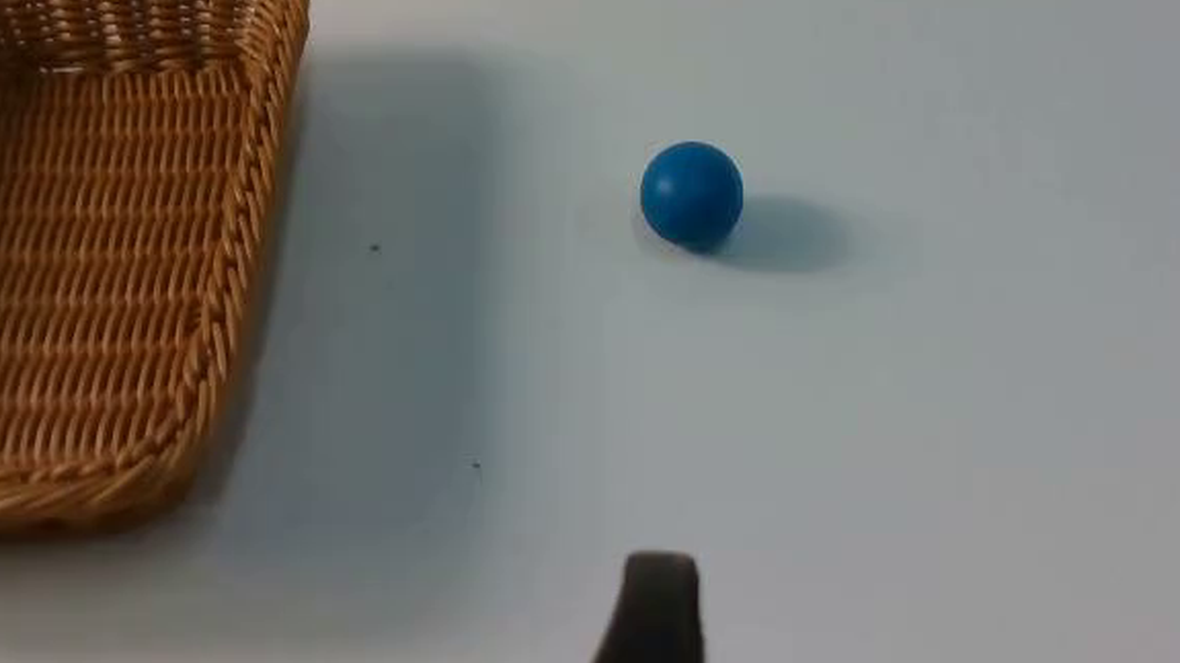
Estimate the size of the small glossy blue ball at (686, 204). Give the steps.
True size: about 4.2 cm
Edges: (669, 240), (716, 146)
Apparent size = sqrt((716 - 669)^2 + (240 - 146)^2) = 105 px
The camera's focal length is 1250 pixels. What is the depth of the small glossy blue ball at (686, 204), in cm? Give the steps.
Distance from the camera = focal length * true size / apparent size = 1250 * 4.2 / 105 = 50.0 cm
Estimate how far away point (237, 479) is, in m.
0.455
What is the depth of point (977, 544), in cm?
43.4
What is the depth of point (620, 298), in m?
0.510
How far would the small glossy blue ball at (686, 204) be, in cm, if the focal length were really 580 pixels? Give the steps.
Distance from the camera = focal length * true size / apparent size = 580 * 4.2 / 105 = 23.2 cm
